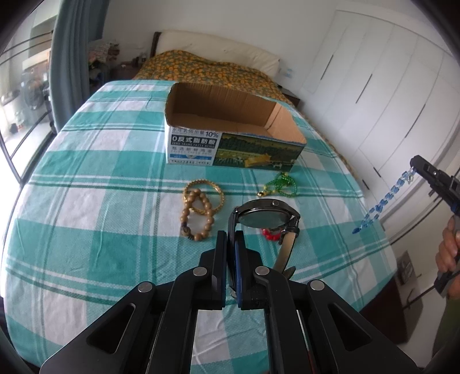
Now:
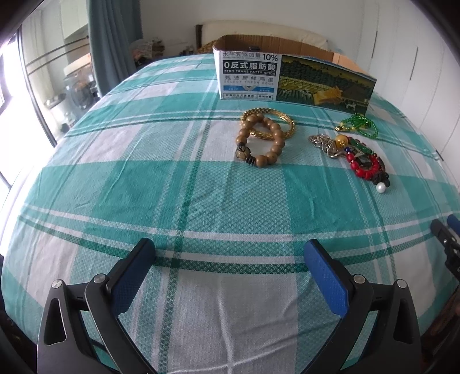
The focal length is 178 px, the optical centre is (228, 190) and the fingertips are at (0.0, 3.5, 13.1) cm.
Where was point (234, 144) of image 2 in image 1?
[179, 221]
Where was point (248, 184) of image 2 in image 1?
[190, 255]
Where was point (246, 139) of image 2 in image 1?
[187, 217]
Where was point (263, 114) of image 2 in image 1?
[200, 189]
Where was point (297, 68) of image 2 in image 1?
[234, 142]
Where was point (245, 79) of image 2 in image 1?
[189, 150]
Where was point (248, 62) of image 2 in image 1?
[192, 137]
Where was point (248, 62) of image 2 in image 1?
[193, 137]
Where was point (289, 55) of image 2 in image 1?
[228, 133]
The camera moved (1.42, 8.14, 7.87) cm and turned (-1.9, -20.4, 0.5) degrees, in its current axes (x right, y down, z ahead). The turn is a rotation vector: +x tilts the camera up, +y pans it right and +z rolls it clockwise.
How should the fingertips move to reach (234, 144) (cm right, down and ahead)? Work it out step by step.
In image 1: (179, 221)
Lens distortion: small
Corrected for the turn = (179, 221) rotated by (1.9, 20.4, -0.5) degrees = (244, 214)
Parallax in y = 214 - 144 = 70 px
Pixels from centre = 214 - 190 = 24 px
Depth = (focal length * move down - pixels from centre * move ahead) / parallax = (178 * 8.14 - 24 * 7.87) / 70 = (1448.92 - 188.88) / 70 = 1260.04 / 70 = 18.0 cm
Right of the camera = (x - centre x) * depth / focal length = (234 - 228) * 18.0 / 178 = 0.6 cm
Down from the camera = (y - centre y) * depth / focal length = (144 - 190) * 18.0 / 178 = -4.7 cm
From the fingertips = (right, down, depth) - fingertips = (0.6, -4.7, 18.0) - (0.0, 3.5, 13.1) = (0.6, -8.2, 4.9) cm
Is that point where the fingertips would close? no
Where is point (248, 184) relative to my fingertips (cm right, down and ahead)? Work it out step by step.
In image 1: (190, 255)
Lens distortion: too large to triangulate
Depth ≈ 14.5 cm
Right of the camera = (x - centre x) * depth / focal length = (248 - 228) * 14.5 / 178 = 1.6 cm
Down from the camera = (y - centre y) * depth / focal length = (184 - 190) * 14.5 / 178 = -0.5 cm
From the fingertips = (right, down, depth) - fingertips = (1.6, -0.5, 14.5) - (0.0, 3.5, 13.1) = (1.6, -4.0, 1.4) cm
Is that point where the fingertips would close? no
